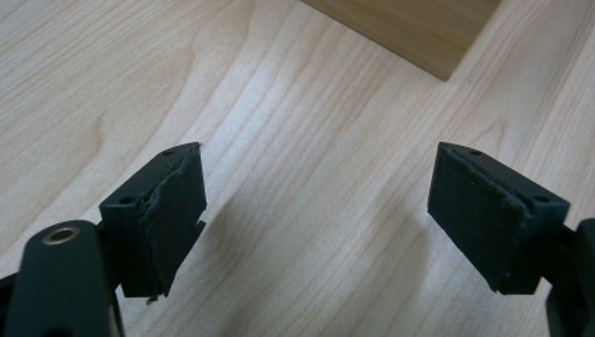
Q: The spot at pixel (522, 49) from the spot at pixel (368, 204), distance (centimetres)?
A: 10.8
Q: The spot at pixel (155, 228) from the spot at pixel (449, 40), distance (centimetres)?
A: 12.0
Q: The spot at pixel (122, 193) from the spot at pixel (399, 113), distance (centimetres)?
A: 10.4
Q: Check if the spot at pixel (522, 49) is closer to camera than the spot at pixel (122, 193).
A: No
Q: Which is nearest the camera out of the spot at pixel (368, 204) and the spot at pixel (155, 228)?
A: spot at pixel (155, 228)
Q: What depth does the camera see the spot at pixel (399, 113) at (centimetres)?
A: 12.5
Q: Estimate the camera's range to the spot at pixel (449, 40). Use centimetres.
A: 11.6
